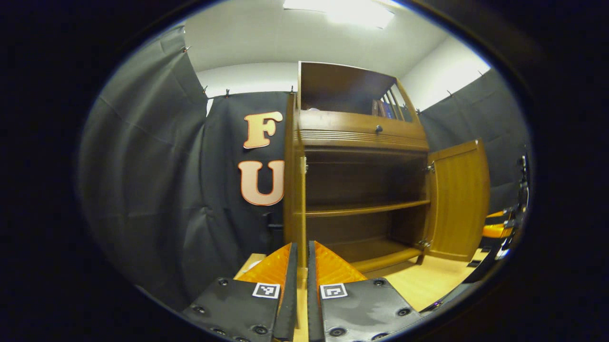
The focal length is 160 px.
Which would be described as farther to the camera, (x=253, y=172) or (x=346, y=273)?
(x=253, y=172)

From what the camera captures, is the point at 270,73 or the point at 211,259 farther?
the point at 270,73

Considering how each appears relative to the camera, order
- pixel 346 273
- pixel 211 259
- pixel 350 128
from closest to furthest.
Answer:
pixel 346 273, pixel 350 128, pixel 211 259

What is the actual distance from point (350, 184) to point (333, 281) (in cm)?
80.1

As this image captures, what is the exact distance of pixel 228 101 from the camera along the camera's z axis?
1.001 metres

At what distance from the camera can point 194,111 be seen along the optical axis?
2.444 feet

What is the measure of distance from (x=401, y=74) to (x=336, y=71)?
1.998 m

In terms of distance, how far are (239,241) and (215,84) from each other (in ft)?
6.698

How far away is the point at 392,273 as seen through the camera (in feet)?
1.230

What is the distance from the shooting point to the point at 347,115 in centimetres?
50.2

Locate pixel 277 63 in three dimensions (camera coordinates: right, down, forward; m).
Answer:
(-0.342, -1.628, 1.481)

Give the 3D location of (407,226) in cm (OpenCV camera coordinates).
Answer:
(55.3, 32.4, 62.2)

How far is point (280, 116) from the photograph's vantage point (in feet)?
3.259

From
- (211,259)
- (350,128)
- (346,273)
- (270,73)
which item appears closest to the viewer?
(346,273)

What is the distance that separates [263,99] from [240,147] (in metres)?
0.483

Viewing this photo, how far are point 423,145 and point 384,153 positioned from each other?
22.6cm

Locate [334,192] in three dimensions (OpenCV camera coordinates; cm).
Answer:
(16.9, 12.1, 81.4)

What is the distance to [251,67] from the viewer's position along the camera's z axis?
4.765 feet

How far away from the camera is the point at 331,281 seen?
6.9 centimetres

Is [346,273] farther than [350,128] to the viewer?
No

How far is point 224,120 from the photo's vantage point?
953 mm

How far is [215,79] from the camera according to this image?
4.627 ft

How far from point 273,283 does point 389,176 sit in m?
0.949
